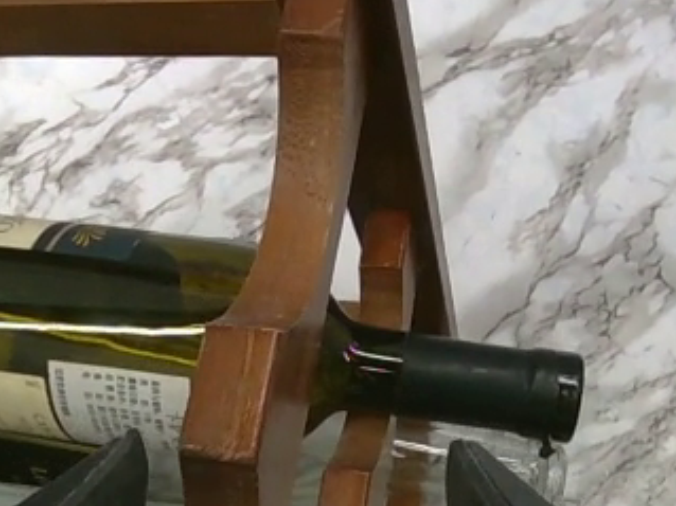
- closer one (the scalloped end rail near column 265, row 409, the point at column 539, row 3): the scalloped end rail near column 265, row 409
- Distance (the scalloped end rail near column 265, row 409, the point at column 624, row 367): 29.7 cm
- Euclidean distance the point at column 522, row 267 to the point at column 560, row 149: 7.6 cm
- the point at column 344, row 341 vs the point at column 560, row 149 farther: the point at column 560, row 149
- deeper object, the point at column 624, row 367 vs the point at column 367, row 261: the point at column 624, row 367
